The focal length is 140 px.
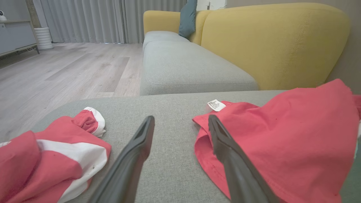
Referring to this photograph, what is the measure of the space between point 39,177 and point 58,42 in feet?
13.783

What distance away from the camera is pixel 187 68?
0.656 metres

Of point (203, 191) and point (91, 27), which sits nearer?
point (203, 191)

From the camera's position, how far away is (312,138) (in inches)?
6.67

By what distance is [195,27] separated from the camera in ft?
5.294

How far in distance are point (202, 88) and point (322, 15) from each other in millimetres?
531

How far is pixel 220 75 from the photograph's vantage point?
64.4cm

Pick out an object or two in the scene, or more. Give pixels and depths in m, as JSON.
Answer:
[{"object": "garment", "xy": [281, 135], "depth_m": 0.193}, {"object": "wooden floor", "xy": [70, 71], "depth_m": 1.548}]

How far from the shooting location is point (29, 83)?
123.6 cm

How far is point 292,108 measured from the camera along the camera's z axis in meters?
0.240

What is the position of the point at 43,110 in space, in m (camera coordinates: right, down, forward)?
(-0.933, 0.020, 0.901)

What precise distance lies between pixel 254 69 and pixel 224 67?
0.166 m

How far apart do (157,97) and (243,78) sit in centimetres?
46.7

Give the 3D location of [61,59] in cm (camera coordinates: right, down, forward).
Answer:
(-169.3, -68.2, 189.2)

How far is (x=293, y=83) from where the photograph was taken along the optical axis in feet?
2.019

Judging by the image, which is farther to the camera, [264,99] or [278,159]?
[264,99]

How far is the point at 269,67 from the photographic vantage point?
0.649 metres

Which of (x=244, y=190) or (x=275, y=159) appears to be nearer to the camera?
(x=244, y=190)
